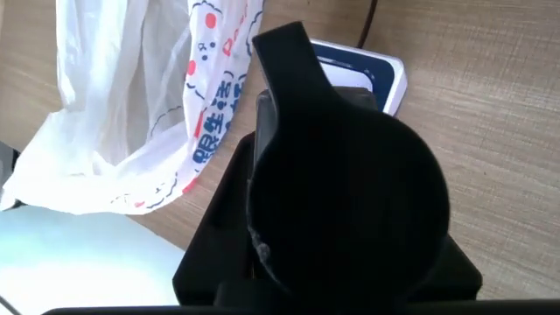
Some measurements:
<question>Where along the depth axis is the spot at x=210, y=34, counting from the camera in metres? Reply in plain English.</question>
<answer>Maybe 0.224 meters.</answer>
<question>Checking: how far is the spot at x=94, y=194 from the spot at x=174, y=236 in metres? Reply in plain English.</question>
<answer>Straight line: 0.108 meters.</answer>
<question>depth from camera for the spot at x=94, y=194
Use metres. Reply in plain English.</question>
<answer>I'd say 0.249 meters.</answer>
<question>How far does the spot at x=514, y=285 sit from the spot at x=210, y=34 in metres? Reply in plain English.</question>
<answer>Roughly 0.290 meters in a straight line.</answer>
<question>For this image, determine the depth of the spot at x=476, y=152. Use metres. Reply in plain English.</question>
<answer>About 0.212 meters.</answer>
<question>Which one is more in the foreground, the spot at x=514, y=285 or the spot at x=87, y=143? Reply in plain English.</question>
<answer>That's the spot at x=514, y=285.</answer>
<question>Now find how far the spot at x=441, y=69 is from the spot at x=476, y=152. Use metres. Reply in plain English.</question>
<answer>It's about 0.069 meters.</answer>
